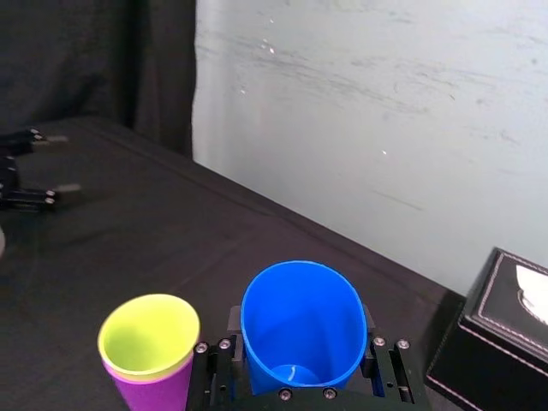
Question: Okay, the black leather tissue box versus the blue cup at (303, 317): which one's closer to the camera?
Answer: the blue cup

Question: What's the distance to the yellow-green cup at (147, 338) from the camera position in inches?
Answer: 10 inches

Question: Can you tell how far the purple cup at (164, 394) is from the camera in inches?
Answer: 9 inches

Question: The purple cup at (164, 394) and the yellow-green cup at (147, 338): distance in inches?
Answer: 2 inches

Question: Does the yellow-green cup at (147, 338) measure less than 5 inches from side to side?
Answer: yes

